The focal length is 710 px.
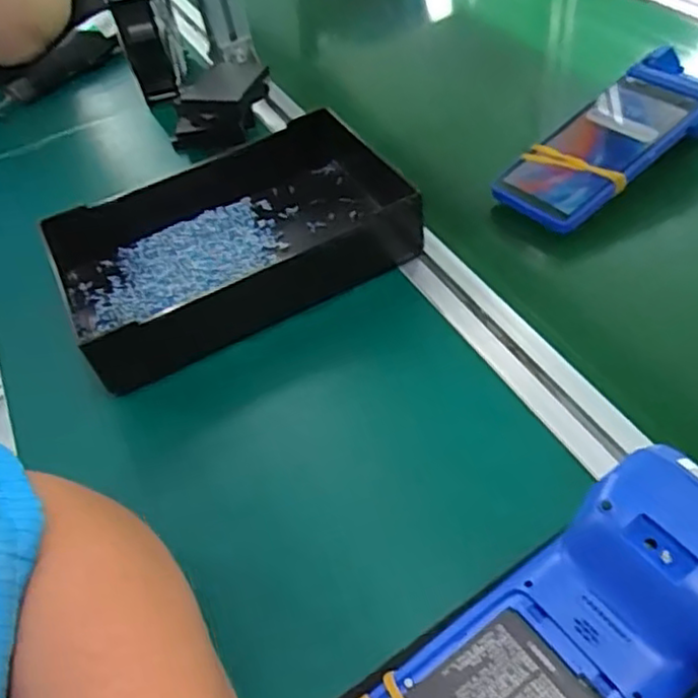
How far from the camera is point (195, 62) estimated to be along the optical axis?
0.826 meters

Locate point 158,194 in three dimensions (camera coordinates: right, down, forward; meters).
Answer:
(-0.153, -0.125, 0.571)

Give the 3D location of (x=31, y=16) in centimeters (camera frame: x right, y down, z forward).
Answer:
(-36.4, -38.1, 81.3)

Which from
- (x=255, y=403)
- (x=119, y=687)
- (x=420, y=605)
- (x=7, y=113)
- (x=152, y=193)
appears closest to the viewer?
(x=119, y=687)

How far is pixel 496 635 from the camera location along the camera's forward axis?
0.313 metres

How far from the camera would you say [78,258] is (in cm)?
57.0

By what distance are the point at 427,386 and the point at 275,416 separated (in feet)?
0.334

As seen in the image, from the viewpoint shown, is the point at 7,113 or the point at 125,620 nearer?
the point at 125,620

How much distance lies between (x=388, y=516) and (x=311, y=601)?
67 millimetres

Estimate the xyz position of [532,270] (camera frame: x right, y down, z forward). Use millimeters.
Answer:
(146, -63, 566)

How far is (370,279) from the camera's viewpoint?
53.2cm

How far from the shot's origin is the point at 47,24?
81.7cm

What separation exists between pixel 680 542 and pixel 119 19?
0.674m

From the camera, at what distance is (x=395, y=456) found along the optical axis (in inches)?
17.60

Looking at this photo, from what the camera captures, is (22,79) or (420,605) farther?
(22,79)

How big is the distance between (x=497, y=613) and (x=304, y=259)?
266 mm

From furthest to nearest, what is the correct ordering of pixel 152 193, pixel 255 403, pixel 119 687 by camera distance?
pixel 152 193 → pixel 255 403 → pixel 119 687

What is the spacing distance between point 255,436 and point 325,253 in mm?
137

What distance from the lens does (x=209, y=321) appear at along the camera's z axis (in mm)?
482

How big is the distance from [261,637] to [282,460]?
0.103 meters

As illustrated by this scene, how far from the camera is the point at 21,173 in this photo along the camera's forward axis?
2.575ft

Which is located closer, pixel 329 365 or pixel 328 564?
pixel 328 564

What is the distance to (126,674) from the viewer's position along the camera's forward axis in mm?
269
